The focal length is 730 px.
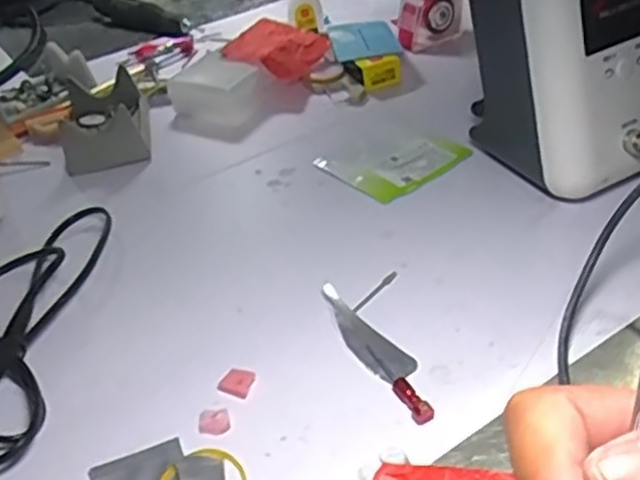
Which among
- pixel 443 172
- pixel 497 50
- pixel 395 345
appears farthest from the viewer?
pixel 443 172

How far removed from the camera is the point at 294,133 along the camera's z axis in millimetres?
585

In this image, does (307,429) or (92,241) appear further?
(92,241)

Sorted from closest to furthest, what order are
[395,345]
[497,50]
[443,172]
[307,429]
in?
[307,429] < [395,345] < [497,50] < [443,172]

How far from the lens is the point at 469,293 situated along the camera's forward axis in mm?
416

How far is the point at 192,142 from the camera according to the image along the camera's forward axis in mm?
598

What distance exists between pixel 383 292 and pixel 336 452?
0.364 ft

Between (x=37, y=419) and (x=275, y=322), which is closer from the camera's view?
(x=37, y=419)

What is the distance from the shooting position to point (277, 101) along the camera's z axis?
627 mm

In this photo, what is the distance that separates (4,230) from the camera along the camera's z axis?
521 millimetres

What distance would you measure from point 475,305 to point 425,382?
61 millimetres

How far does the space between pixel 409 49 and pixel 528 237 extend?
296 mm

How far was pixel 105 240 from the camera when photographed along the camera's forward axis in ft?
1.613

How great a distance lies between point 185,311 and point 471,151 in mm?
237

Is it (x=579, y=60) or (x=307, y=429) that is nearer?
(x=307, y=429)

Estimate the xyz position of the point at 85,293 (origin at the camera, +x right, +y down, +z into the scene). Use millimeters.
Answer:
(-141, 32, 446)

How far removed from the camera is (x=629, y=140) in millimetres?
448

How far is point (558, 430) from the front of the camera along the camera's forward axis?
7.10 inches

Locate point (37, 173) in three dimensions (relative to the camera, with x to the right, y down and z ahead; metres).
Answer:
(-0.221, -0.052, 0.580)

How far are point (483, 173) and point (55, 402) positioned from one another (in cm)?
31.2

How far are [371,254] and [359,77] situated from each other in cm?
23.5

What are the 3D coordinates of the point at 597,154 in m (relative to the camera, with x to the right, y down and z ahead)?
(0.171, -0.053, 0.447)

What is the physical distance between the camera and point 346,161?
54.1cm
